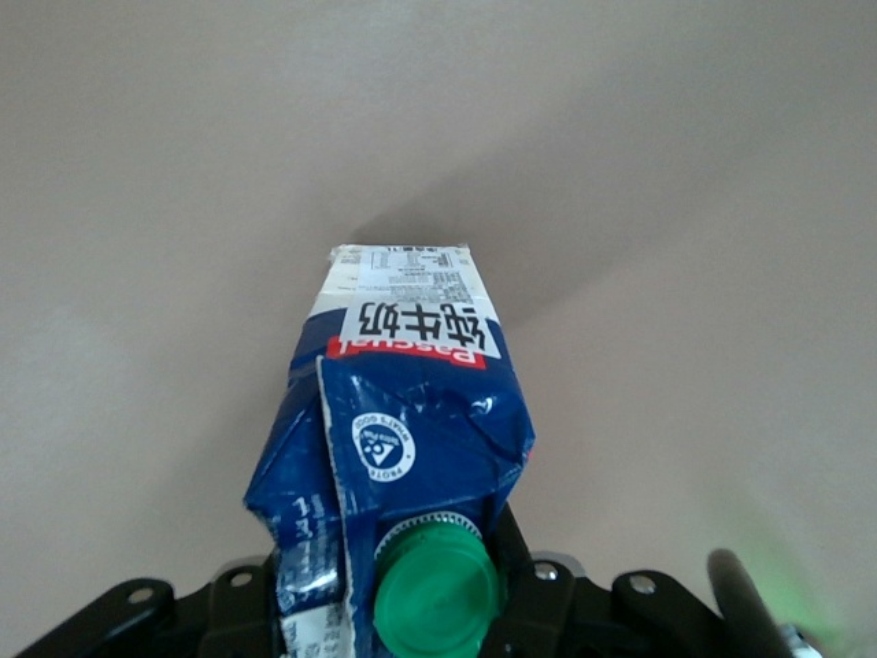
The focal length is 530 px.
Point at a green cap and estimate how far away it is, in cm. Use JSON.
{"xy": [436, 603], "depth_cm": 11.8}
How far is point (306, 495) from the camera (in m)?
0.115
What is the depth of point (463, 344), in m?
0.159
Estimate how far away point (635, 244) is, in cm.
31.6
